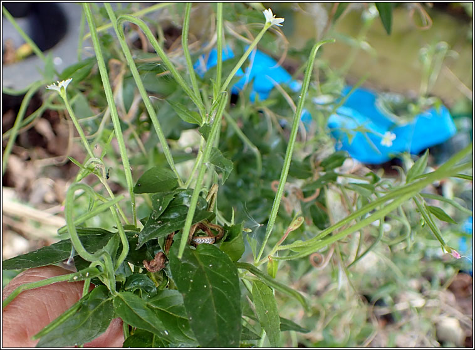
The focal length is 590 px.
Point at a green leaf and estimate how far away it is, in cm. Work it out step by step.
Location: (168, 223)
Edge pixels: (138, 234), (210, 211)
Apparent size = √((210 - 138)² + (234 - 211)²) = 76 px
Actual size ≈ 1.9 cm
Distance from the camera = focal length × actual size / apparent size = 590 × 1.9 / 76 = 14.8 cm
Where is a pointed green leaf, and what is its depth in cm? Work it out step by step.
Location: (56, 251)
Edge pixels: (2, 268), (114, 234)
Apparent size = √((114 - 2)² + (268 - 234)²) = 117 px
Actual size ≈ 3.0 cm
Distance from the camera = focal length × actual size / apparent size = 590 × 3.0 / 117 = 15.1 cm
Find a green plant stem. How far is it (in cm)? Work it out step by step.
Location: (290, 145)
Edge pixels: (256, 261), (320, 41)
Apparent size = √((320 - 256)² + (261 - 41)²) = 229 px
Actual size ≈ 5.8 cm
Distance from the camera = focal length × actual size / apparent size = 590 × 5.8 / 229 = 14.9 cm
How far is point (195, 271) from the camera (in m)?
0.14
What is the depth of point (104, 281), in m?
0.15
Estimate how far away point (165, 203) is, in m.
0.15
